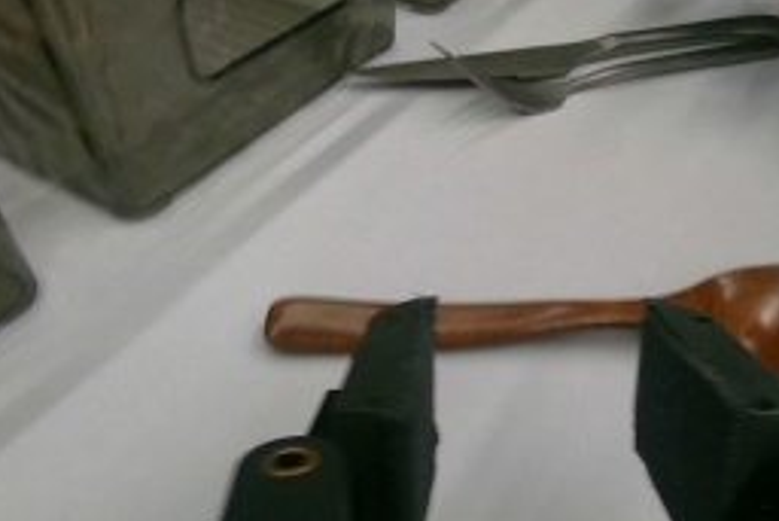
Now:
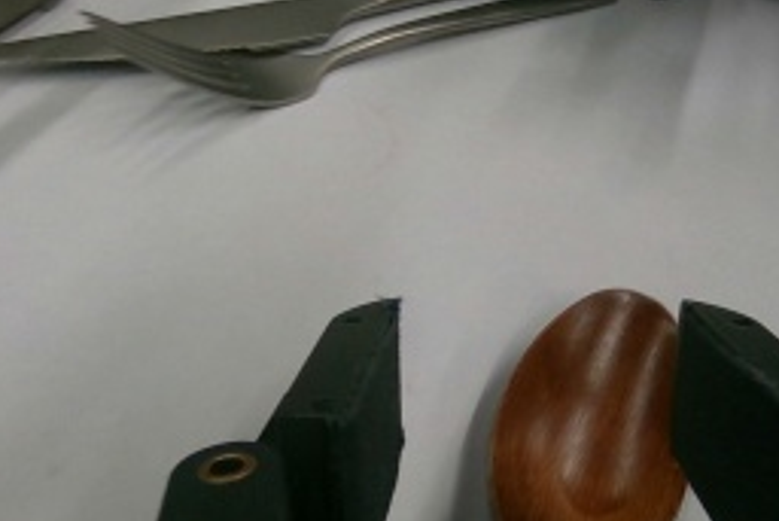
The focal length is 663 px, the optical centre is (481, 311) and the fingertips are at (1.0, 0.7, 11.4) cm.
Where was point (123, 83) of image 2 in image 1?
[437, 95]
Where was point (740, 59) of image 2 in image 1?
out of view
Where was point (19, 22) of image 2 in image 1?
[370, 58]
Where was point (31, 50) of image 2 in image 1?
[385, 72]
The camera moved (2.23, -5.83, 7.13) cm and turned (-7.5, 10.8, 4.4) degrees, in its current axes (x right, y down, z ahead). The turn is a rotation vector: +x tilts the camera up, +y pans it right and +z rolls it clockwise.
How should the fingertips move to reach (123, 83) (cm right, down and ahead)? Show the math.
Same point in image 1: (437, 95)
Lens distortion: small
With the camera's turn undone = (437, 95) rotated by (7.5, -10.8, -4.4) degrees = (280, -6)
Disparity in x = 280 − 123 = 157 px
Pixels from centre = 280 − 481 = -201 px
Depth = (focal length × move right − pixels from centre × move ahead) ÷ disparity = (663 × 2.23 − (-201) × 7.13) ÷ 157 = (1478.49 − (-1433.13)) ÷ 157 = 2911.62 ÷ 157 = 18.5 cm
Right of the camera = (x − centre x) × depth ÷ focal length = (123 − 481) × 18.5 ÷ 663 = -10.0 cm
Down from the camera = (y − centre y) × depth ÷ focal length = (83 − 311) × 18.5 ÷ 663 = -6.4 cm
From the fingertips = (right, down, depth) − fingertips = (-10.0, -6.4, 18.5) − (1.0, 0.7, 11.4) = (-11.0, -7.1, 7.1) cm
Between the fingers? no
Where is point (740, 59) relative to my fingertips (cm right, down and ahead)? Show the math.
Same point in image 1: out of view, so can't triangulate
Estimated depth ≈ 25.4 cm
Right of the camera = (x − centre x) × depth ÷ focal length = (740 − 481) × 25.4 ÷ 663 = 9.9 cm
Down from the camera = (y − centre y) × depth ÷ focal length = (59 − 311) × 25.4 ÷ 663 = -9.7 cm
From the fingertips = (right, down, depth) − fingertips = (9.9, -9.7, 25.4) − (1.0, 0.7, 11.4) = (8.9, -10.4, 14.0) cm
Between the fingers? no
